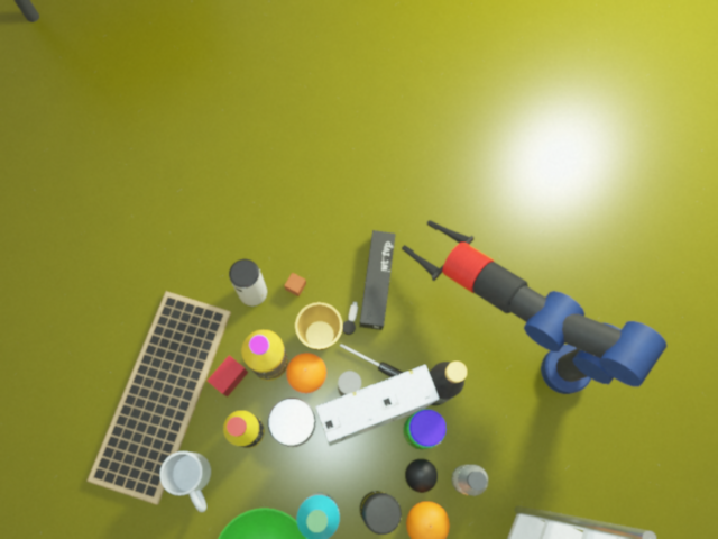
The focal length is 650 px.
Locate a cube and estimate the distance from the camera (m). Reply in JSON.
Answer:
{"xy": [295, 284], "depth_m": 1.222}

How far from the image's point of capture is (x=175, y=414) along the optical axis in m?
1.156

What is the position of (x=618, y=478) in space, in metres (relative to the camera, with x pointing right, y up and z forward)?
(0.469, -0.378, 1.168)

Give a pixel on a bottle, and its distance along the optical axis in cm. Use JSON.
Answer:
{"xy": [469, 480], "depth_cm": 105.6}

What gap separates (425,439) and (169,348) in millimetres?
492

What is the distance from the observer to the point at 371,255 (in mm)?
1237

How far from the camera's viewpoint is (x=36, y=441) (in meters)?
1.150

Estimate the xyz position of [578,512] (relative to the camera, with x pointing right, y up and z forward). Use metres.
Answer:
(0.389, -0.431, 1.148)

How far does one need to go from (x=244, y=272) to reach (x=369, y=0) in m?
0.730

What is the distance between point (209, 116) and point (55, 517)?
81.1cm

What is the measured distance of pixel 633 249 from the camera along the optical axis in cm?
130.0

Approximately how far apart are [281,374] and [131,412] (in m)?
0.272

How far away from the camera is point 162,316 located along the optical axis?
1.211 m

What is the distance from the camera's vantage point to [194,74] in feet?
4.532

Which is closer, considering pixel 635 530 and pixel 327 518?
pixel 635 530

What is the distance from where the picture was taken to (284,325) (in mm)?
1228

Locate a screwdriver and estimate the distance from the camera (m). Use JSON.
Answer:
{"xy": [381, 366], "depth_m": 1.194}

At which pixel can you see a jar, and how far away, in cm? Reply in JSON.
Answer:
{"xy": [424, 429], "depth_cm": 108.7}

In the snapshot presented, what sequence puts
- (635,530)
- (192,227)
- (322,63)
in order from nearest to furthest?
(635,530) → (192,227) → (322,63)

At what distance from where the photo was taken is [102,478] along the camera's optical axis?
112.1cm

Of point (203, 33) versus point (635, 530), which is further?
point (203, 33)
